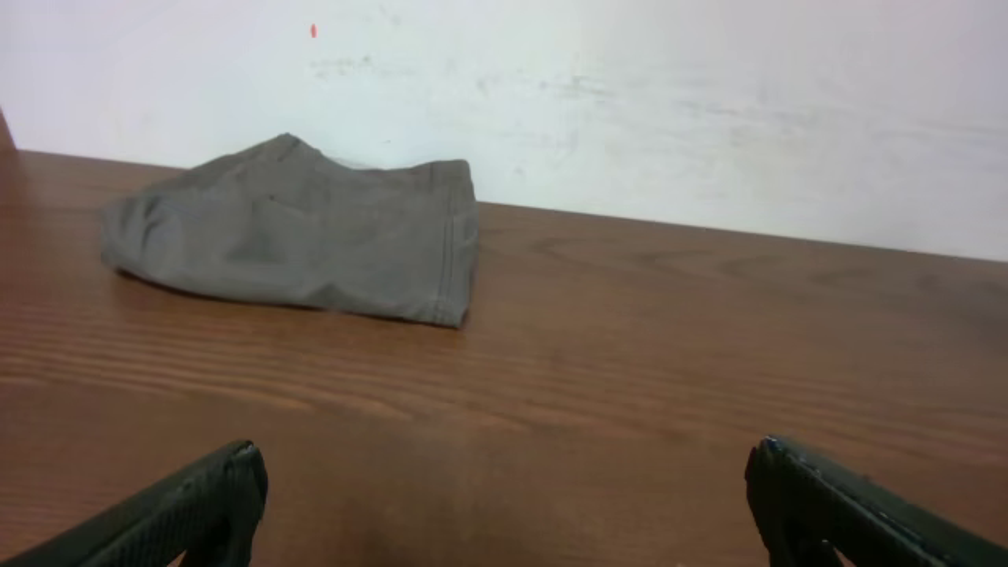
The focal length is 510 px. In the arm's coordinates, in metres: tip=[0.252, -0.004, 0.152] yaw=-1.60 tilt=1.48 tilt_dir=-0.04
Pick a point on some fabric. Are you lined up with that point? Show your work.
Fabric: pixel (277, 227)
Spot straight below the gripper: below the picture
Error right in the picture ~ -0.178 m
Error up in the picture ~ 0.329 m
Picture right, in the arm's axes = (cos(yaw), sin(yaw)) = (cos(-1.60), sin(-1.60)) = (-0.029, -1.000)
Picture up, in the arm's axes = (-sin(yaw), cos(yaw)) = (1.000, -0.029)
Move = error right * picture right + error up * picture up = -0.178 * (-0.029, -1.000) + 0.329 * (1.000, -0.029) = (0.334, 0.168) m
New position = tip + move = (0.252, -0.004) + (0.334, 0.168) = (0.586, 0.164) m
Length of the move = sqrt(0.334**2 + 0.168**2) = 0.374 m
Lined up (within 0.02 m)? 0.374 >= 0.02, so no
